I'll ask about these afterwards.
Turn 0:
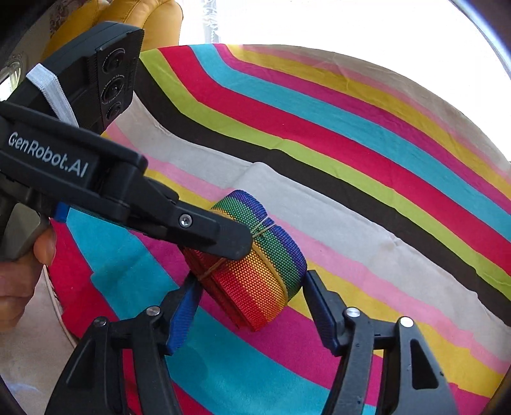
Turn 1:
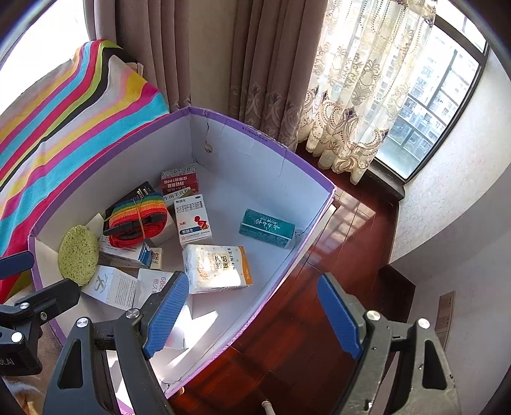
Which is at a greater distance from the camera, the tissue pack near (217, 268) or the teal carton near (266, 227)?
the teal carton
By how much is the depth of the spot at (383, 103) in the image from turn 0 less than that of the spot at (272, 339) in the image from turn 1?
395mm
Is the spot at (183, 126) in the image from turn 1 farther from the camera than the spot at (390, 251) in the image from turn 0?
yes
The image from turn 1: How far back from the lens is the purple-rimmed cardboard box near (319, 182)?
approx. 210mm
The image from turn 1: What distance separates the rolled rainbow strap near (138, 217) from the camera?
approx. 187mm
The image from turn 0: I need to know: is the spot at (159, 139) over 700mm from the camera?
no
